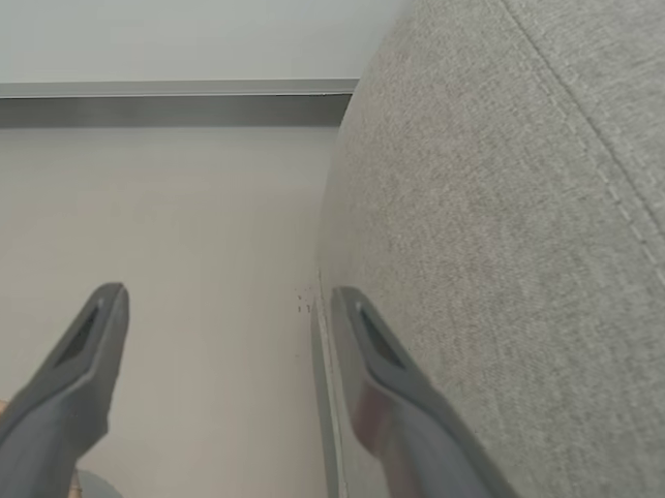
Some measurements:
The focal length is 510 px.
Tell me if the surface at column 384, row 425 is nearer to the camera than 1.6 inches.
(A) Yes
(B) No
B

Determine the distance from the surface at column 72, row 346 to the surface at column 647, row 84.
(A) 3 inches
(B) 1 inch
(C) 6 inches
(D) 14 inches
C

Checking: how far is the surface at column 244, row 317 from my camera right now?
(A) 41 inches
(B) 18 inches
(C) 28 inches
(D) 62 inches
B

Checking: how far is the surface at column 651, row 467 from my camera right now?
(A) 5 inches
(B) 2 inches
A

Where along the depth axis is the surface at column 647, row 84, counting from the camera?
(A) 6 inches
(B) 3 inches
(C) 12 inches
A

